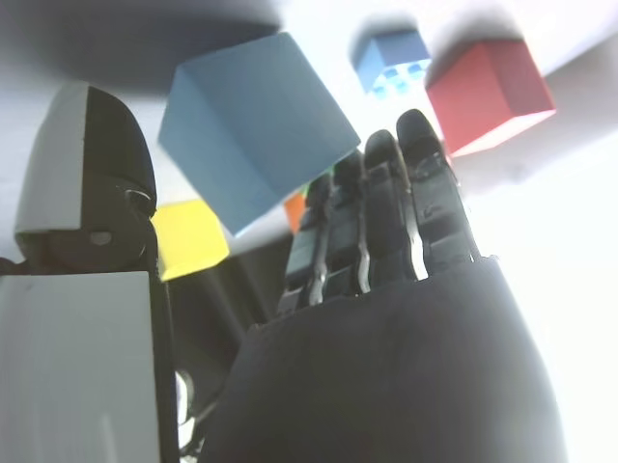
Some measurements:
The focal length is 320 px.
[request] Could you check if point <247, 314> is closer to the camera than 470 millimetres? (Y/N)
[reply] N
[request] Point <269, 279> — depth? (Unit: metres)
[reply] ~1.049 metres
